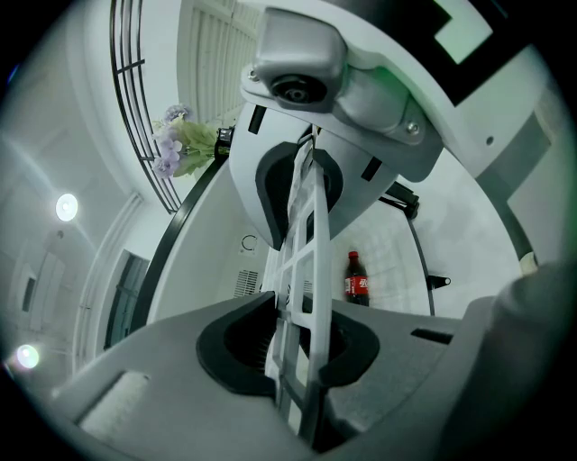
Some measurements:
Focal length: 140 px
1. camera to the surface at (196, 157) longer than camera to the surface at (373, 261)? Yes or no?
no
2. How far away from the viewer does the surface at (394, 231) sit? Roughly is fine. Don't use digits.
twenty-eight centimetres
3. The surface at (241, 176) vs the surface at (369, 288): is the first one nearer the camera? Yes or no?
yes
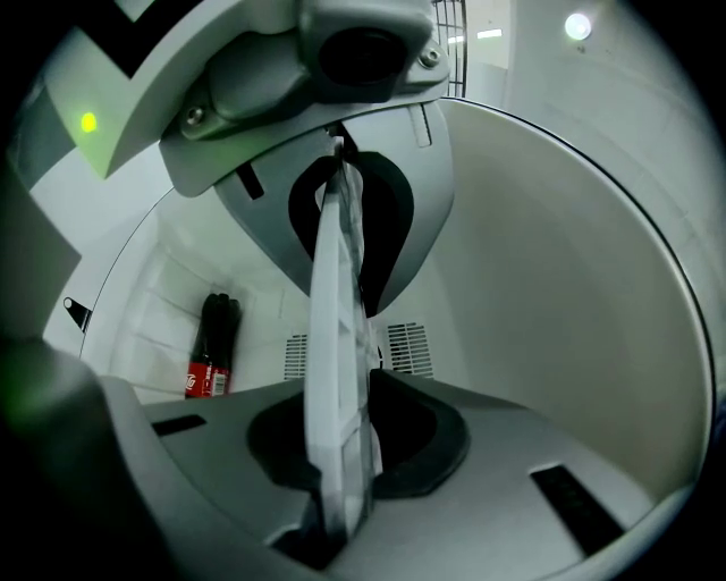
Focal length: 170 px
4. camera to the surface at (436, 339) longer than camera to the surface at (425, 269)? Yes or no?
no
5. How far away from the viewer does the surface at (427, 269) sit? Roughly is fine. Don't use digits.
twenty-five centimetres
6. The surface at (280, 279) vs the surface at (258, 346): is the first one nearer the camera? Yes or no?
no
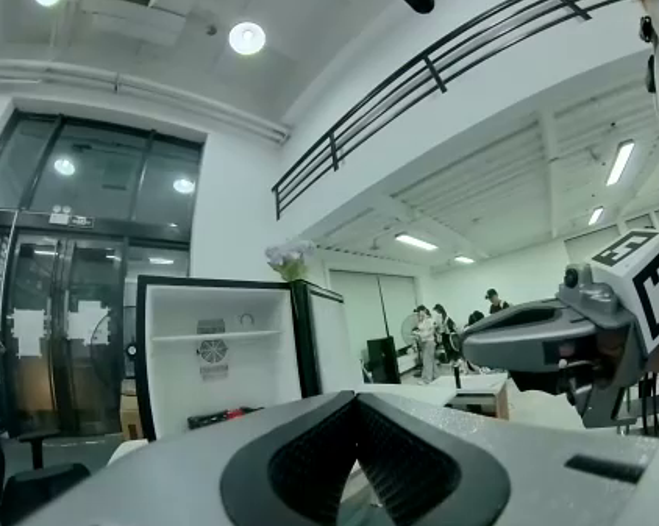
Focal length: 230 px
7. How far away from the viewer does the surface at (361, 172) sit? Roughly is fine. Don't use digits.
two hundred fifty-two centimetres
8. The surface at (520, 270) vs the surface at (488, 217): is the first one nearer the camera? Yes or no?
no
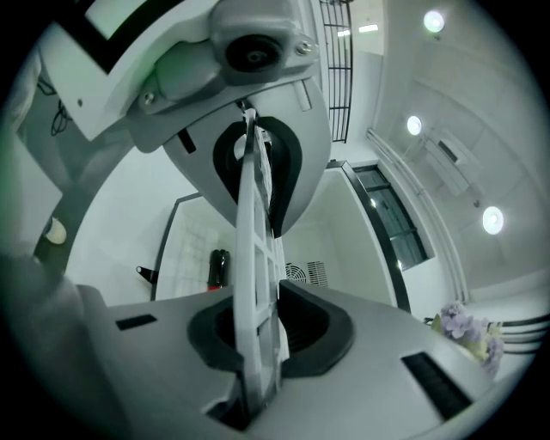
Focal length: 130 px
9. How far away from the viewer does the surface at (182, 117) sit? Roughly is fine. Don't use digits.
five centimetres
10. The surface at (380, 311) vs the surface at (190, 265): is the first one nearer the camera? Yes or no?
yes
